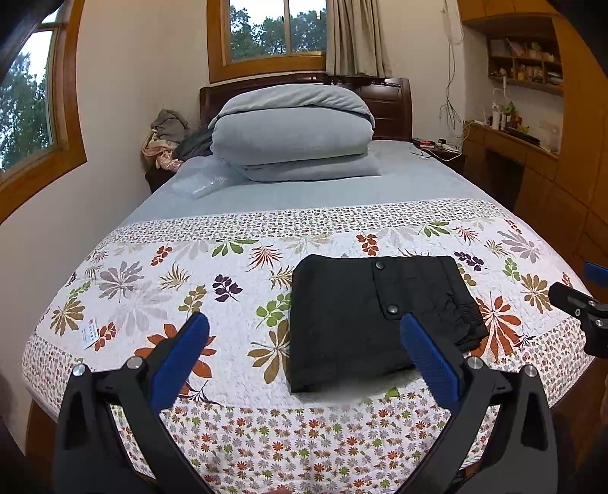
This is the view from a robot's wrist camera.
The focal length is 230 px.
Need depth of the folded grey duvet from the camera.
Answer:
Around 0.870 m.
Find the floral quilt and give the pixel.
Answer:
(212, 289)
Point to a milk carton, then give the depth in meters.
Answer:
Not in the image.
